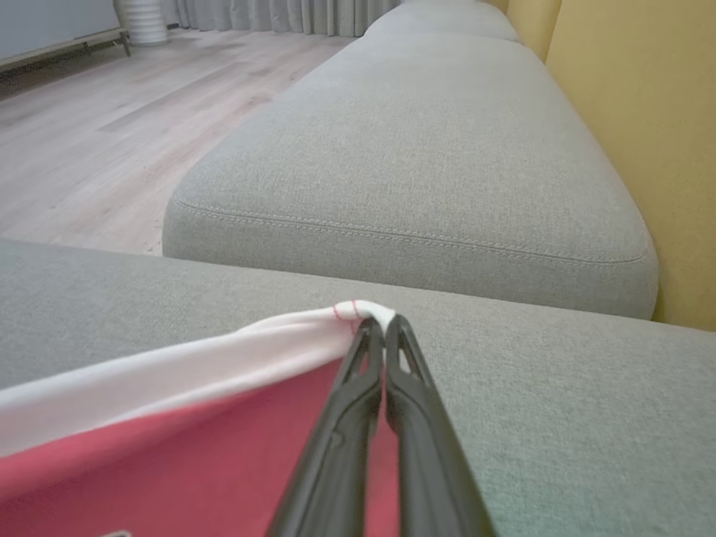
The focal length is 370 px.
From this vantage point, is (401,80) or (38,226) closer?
(401,80)

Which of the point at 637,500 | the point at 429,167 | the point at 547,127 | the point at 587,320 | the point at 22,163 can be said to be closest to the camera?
the point at 637,500

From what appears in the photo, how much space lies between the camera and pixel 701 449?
150 mm

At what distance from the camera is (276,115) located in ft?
1.79

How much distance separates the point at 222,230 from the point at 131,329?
0.20 meters

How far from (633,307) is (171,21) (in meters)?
4.03

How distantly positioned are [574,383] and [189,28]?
159.30 inches

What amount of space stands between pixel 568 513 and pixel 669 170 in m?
0.44

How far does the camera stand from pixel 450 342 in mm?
204

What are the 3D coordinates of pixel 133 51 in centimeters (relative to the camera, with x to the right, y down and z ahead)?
(-149.5, -144.1, 259.0)

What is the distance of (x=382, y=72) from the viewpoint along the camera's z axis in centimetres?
68.4

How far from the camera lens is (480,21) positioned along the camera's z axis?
1399 millimetres

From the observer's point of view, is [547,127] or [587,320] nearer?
[587,320]

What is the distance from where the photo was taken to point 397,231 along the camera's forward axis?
14.13 inches

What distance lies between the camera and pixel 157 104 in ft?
5.67

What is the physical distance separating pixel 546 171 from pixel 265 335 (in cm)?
38.0

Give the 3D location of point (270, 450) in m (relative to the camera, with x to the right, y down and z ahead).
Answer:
(-0.039, 0.081, 0.159)

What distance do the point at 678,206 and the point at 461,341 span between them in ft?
1.15

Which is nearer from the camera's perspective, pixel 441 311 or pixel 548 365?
pixel 548 365

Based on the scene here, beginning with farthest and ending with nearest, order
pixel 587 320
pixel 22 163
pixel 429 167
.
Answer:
1. pixel 22 163
2. pixel 429 167
3. pixel 587 320

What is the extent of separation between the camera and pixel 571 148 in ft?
1.58

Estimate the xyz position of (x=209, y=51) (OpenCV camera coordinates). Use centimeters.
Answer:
(-99.4, -145.4, 260.6)

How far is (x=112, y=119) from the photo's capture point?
1588 millimetres
